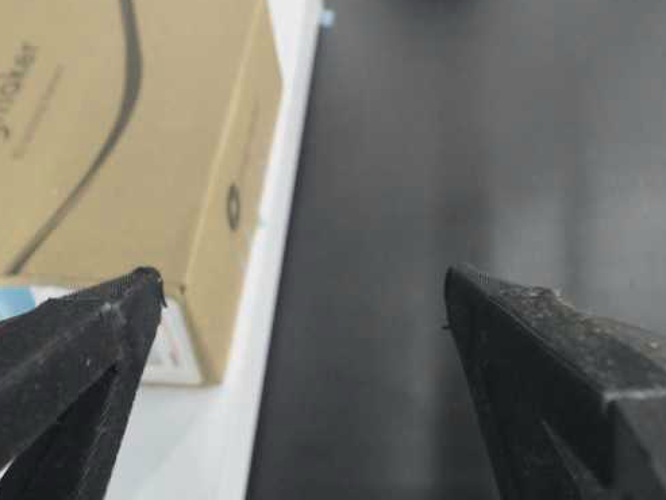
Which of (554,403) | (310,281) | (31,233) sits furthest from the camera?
(310,281)

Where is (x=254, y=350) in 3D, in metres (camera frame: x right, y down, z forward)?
(-0.041, 0.053, 0.449)

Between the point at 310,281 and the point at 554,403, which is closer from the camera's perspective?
the point at 554,403

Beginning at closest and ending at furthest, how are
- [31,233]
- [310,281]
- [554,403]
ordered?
[554,403] → [31,233] → [310,281]

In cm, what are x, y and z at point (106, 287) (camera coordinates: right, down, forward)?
(-3.9, 0.6, 14.8)

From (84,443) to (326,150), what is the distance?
18.35 inches

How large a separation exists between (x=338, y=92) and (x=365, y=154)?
0.068 metres

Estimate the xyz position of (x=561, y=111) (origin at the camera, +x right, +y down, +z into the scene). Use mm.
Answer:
(158, -96, 597)

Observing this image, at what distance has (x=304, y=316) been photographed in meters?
0.501

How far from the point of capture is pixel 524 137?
1.912 ft

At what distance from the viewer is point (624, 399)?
0.095 metres

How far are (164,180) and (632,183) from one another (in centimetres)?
31.6

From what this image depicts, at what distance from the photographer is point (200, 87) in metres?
0.424

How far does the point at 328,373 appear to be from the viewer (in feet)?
1.559

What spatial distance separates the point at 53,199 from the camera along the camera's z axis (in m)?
0.379

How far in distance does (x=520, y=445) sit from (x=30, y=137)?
1.101 ft

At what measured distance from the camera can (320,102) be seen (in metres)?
0.619

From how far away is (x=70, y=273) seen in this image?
349 millimetres

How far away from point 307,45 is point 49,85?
8.74 inches

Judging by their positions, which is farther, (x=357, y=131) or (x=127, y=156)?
(x=357, y=131)

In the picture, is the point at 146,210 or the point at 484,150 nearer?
the point at 146,210

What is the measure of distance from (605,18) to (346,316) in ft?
1.110

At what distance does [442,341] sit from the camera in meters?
0.484
